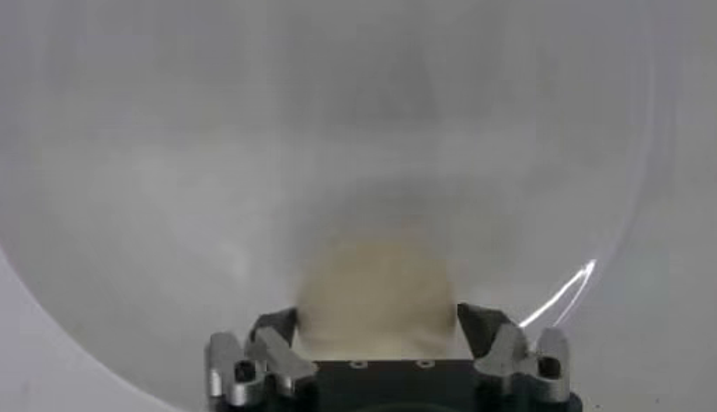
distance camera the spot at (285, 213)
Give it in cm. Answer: Estimated at 23.1 centimeters.
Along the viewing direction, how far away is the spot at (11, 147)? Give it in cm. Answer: Its depth is about 20.5 centimeters.
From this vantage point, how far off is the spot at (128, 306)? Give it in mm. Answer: Maybe 227 millimeters.
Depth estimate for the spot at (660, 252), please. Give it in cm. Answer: Looks like 26.7 centimeters.
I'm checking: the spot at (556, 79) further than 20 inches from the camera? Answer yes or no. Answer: No
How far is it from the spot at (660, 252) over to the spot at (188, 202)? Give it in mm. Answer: It's about 264 millimeters.
